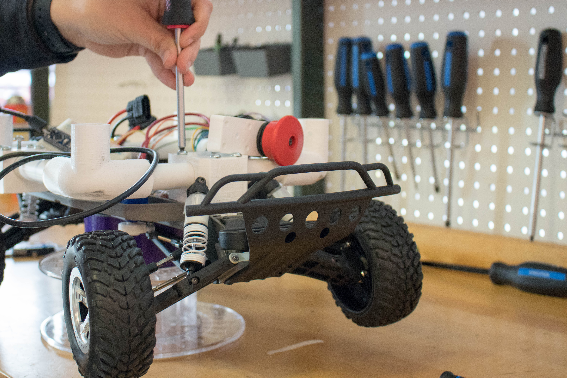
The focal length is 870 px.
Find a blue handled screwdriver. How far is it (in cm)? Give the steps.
Position in the image: (453, 94)
Edges: (447, 225), (457, 32)
Size in the image = √((457 - 447)² + (225 - 32)²) = 193 px
Physical size ≈ 24.5 cm
Depth = focal length · physical size / size in the image = 870 · 24.5 / 193 = 110.4 cm
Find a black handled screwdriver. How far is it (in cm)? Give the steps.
Position in the image: (544, 104)
Edges: (531, 239), (552, 28)
Size in the image = √((552 - 531)² + (239 - 28)²) = 212 px
Physical size ≈ 24.9 cm
Depth = focal length · physical size / size in the image = 870 · 24.9 / 212 = 102.2 cm
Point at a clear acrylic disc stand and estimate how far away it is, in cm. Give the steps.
Position in the image: (170, 324)
Edges: (48, 317), (242, 332)
Size in the image = √((242 - 48)² + (332 - 317)²) = 195 px
Physical size ≈ 18.6 cm
Depth = focal length · physical size / size in the image = 870 · 18.6 / 195 = 83.0 cm
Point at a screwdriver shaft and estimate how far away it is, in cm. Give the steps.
Position in the image: (536, 176)
Edges: (531, 239), (543, 114)
Size in the image = √((543 - 531)² + (239 - 114)²) = 126 px
Physical size ≈ 15.2 cm
Depth = focal length · physical size / size in the image = 870 · 15.2 / 126 = 105.0 cm
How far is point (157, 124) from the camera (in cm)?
87.5
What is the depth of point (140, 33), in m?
0.82
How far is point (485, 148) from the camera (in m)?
1.13
